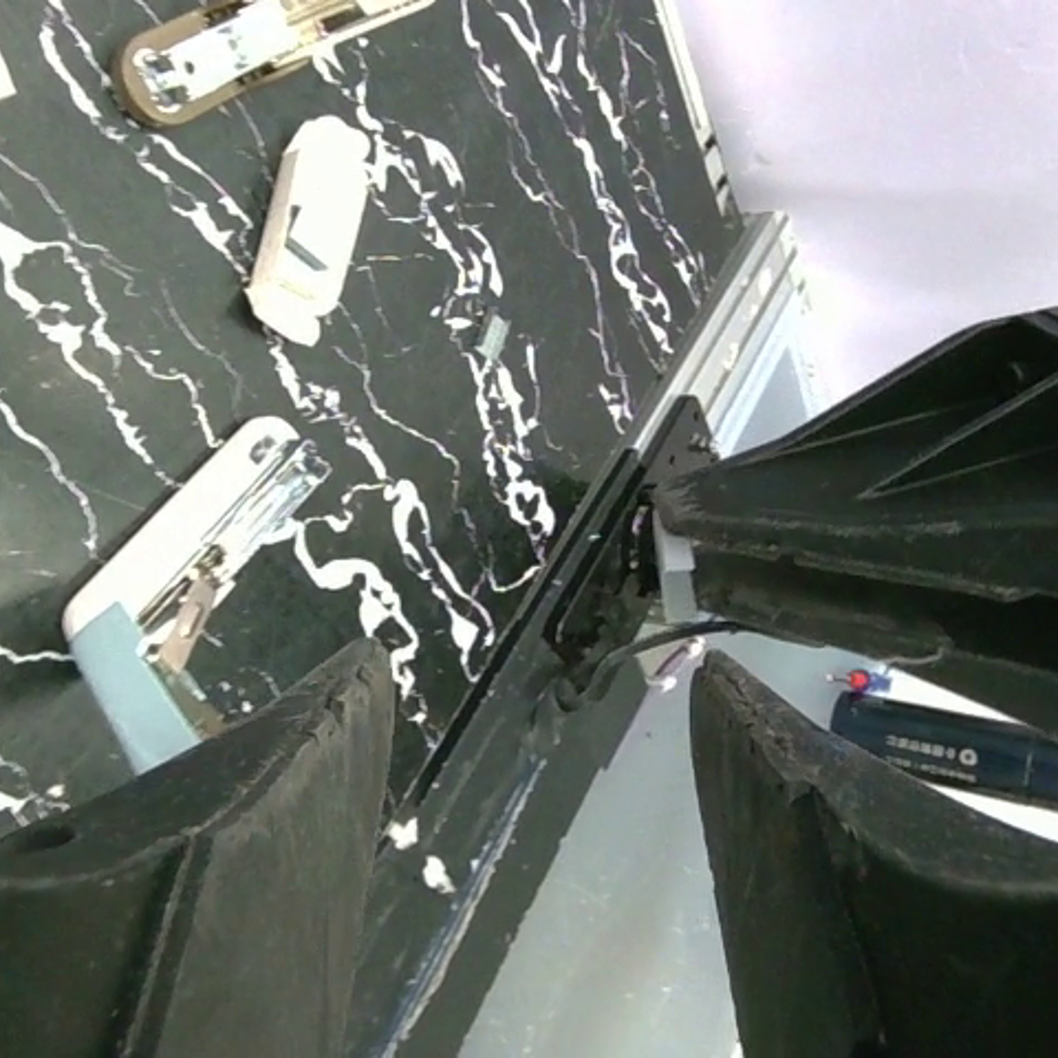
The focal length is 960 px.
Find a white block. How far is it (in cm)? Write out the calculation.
Location: (307, 197)
Edges: (282, 337), (340, 120)
Size in pixels = sqrt((340 - 282)^2 + (337 - 120)^2) = 225 px
True size: about 8.4 cm
Distance = focal length * true size / size in pixels = 960 * 8.4 / 225 = 35.8 cm
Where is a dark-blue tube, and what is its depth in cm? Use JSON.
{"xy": [959, 752], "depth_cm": 83.4}
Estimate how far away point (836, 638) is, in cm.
17.5
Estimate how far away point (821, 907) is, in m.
0.076
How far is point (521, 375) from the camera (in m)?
0.475
